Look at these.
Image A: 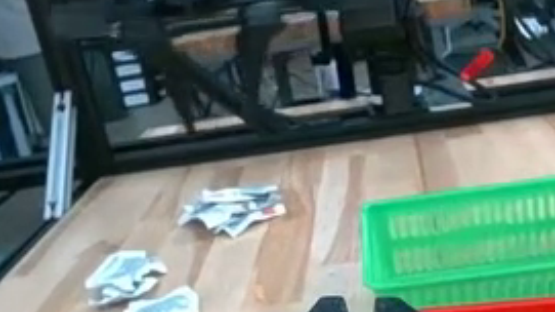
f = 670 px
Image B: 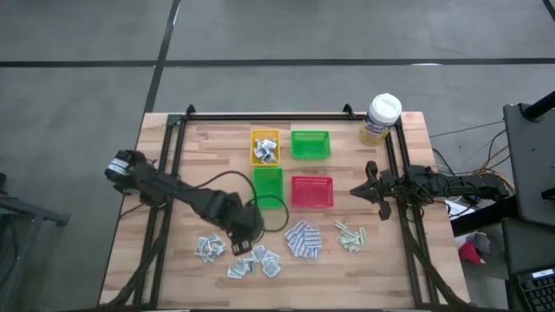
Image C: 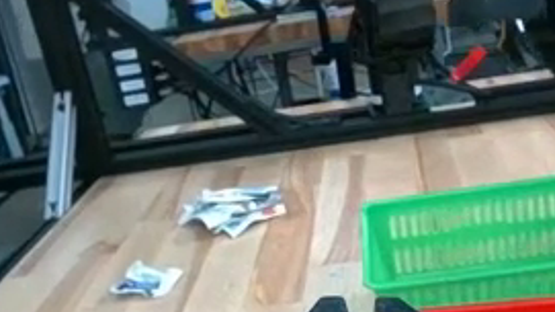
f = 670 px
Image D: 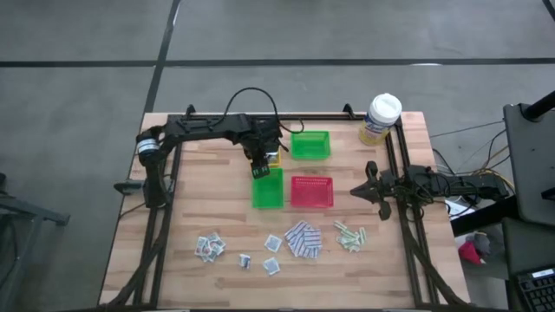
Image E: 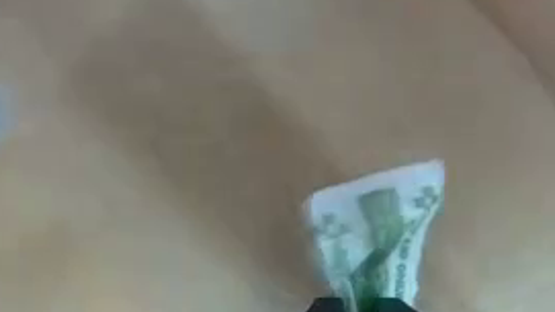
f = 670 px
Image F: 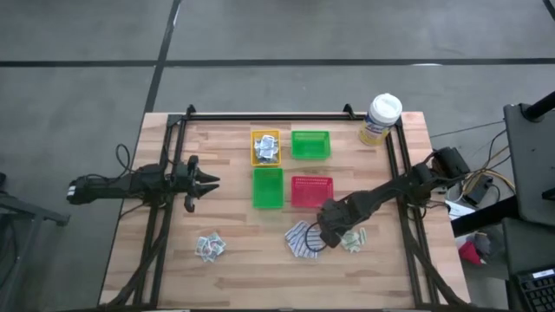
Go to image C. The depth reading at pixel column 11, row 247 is 28 inches.
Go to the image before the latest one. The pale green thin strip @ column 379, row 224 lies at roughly 4 inches from the camera.
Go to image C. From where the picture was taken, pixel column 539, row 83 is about 30 inches away.
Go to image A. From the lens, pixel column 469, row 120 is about 29 inches away.
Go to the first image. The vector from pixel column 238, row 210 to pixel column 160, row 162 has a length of 9 inches.
